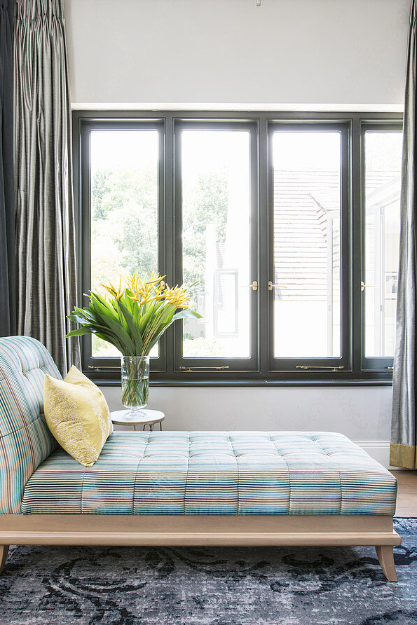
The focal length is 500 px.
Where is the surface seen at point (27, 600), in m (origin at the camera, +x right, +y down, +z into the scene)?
(-0.61, 0.96, 1.64)

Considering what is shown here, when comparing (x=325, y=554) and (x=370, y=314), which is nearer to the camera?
(x=325, y=554)

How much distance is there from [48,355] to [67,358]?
56 centimetres

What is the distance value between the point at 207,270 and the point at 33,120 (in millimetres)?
1349

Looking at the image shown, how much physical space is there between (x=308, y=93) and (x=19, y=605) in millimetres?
2947

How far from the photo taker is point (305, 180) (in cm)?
322

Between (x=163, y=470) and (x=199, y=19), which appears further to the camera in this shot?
(x=199, y=19)

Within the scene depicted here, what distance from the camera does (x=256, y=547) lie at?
206cm

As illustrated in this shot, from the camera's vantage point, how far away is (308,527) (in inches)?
71.1

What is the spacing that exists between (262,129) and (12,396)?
225 centimetres

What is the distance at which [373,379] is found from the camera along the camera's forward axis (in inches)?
125

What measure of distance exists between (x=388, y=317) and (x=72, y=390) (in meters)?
2.15

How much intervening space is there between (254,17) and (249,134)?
2.13ft

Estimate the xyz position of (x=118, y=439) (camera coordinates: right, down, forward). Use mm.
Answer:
(-395, 556, 2159)

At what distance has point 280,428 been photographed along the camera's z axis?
9.96ft

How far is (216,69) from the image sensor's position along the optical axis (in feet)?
9.80

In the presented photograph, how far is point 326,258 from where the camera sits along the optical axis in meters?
3.23

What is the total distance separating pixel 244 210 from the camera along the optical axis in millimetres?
3191

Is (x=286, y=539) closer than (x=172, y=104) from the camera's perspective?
Yes

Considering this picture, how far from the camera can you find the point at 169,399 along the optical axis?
3.01 m

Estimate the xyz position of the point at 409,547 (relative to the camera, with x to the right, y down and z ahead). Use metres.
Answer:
(0.83, 0.97, 2.07)
